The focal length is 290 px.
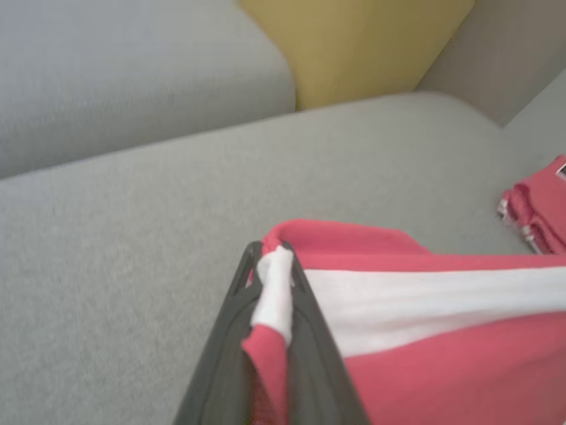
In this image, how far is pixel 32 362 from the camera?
0.160 m

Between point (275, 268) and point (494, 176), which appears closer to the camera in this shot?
point (275, 268)

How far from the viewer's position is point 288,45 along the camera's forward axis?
0.587 metres

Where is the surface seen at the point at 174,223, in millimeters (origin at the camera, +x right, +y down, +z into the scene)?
(-94, 9, 245)

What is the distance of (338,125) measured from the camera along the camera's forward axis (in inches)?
15.95

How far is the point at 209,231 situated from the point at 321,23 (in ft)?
1.502

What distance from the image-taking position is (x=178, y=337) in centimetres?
19.0

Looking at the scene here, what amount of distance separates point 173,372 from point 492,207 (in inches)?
16.00

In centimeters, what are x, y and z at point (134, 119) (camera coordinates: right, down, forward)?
(-20.6, -12.9, 39.1)

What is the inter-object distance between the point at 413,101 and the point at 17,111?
59.8 centimetres

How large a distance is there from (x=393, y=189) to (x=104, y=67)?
407mm

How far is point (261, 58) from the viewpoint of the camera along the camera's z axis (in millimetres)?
521

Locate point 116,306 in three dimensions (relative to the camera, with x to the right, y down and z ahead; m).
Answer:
(-0.117, 0.066, 0.192)

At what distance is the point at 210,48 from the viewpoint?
0.469 m

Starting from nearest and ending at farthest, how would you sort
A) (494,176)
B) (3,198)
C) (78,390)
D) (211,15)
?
1. (78,390)
2. (3,198)
3. (494,176)
4. (211,15)

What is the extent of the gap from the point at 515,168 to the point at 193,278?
1.677ft

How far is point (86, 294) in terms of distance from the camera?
7.57 inches

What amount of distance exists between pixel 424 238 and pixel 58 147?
0.448m

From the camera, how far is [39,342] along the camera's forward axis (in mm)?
168

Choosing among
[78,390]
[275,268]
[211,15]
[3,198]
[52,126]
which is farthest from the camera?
[211,15]

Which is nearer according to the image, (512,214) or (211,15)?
(512,214)

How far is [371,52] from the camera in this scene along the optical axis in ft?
1.683
